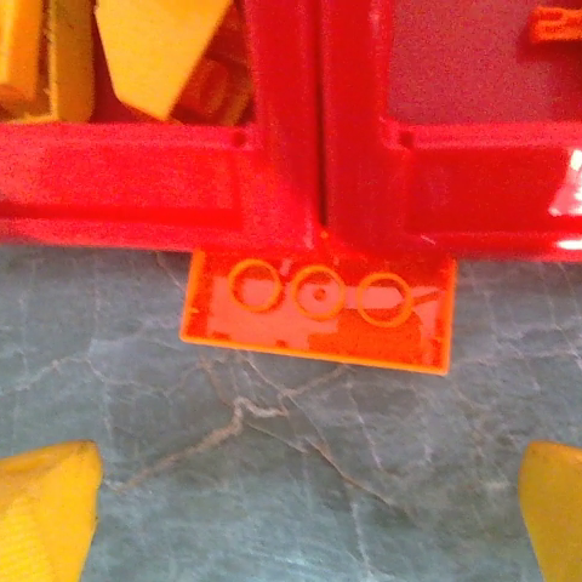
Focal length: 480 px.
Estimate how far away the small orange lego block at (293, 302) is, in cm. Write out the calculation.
Real size: about 6.6 cm
Endpoints: (186, 294), (451, 316)
Apparent size = sqrt((451 - 186)^2 + (316 - 294)^2) = 266 px
Distance from the camera = focal length * real size / apparent size = 480 * 6.6 / 266 = 11.9 cm
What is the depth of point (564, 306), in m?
0.120
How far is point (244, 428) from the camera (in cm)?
12.5
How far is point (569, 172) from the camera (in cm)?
8.2
